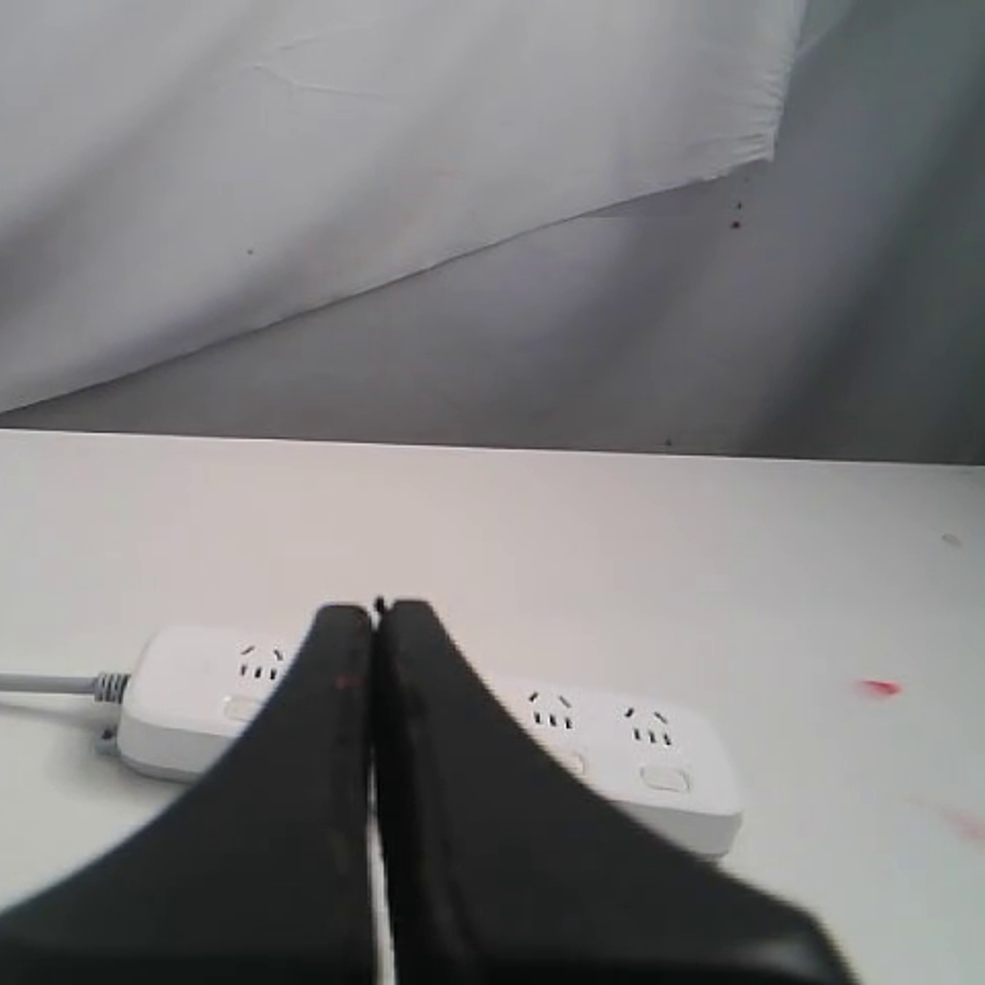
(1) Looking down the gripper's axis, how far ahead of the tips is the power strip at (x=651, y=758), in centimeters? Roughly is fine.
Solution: 24 cm.
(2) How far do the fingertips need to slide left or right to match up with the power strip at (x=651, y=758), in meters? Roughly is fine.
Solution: 0.11 m to the right.
